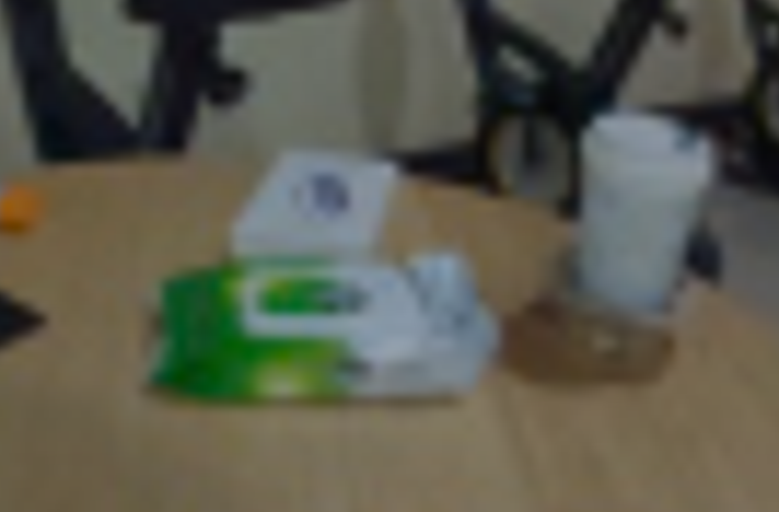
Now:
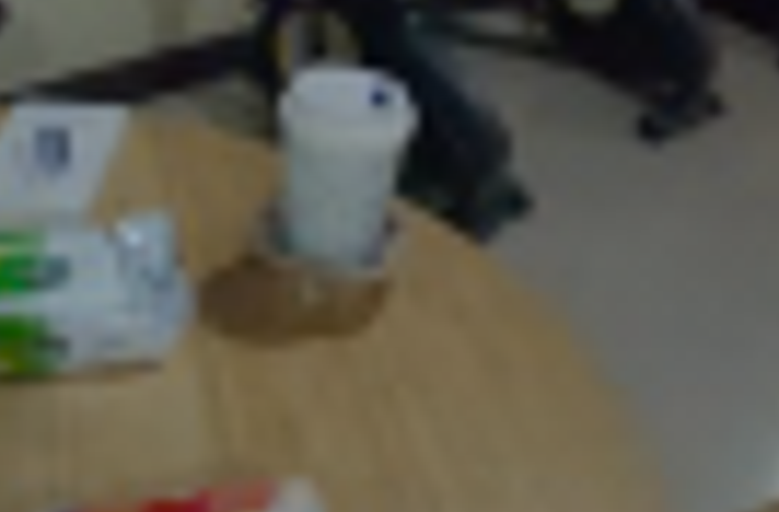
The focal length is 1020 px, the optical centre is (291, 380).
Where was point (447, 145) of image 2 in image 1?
hidden
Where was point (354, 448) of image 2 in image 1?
[661, 488]
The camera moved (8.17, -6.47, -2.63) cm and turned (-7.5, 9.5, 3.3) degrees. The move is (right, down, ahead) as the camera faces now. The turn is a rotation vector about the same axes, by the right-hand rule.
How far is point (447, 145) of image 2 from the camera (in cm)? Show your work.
In image 1: hidden, so can't triangulate
Depth ≈ 217.0 cm
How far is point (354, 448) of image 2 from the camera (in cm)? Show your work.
In image 1: (661, 488)
Lens distortion: too large to triangulate
Depth ≈ 62.6 cm
